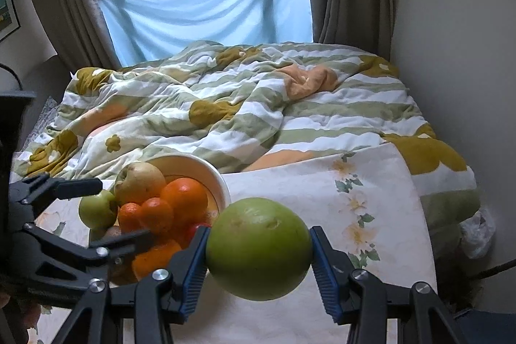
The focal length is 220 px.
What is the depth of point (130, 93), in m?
0.748
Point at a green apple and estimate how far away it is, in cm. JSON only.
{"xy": [98, 210], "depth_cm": 20.9}
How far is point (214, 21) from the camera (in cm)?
111.2
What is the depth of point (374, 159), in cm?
27.8
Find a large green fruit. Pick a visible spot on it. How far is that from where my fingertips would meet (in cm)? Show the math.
Where the fingertips would meet: at (260, 237), depth ≈ 12.9 cm
Large green fruit: at (259, 249), depth ≈ 8.5 cm
Ahead = object depth − fingertip depth = 8.5 − 12.9 = -4.4 cm
Right of the fingertips ≈ -0.1 cm
Down from the fingertips ≈ -0.7 cm
Distance = √(ahead² + right² + down²) = √((-4.4)² + (-0.1)² + (-0.7)²) = 4.5 cm
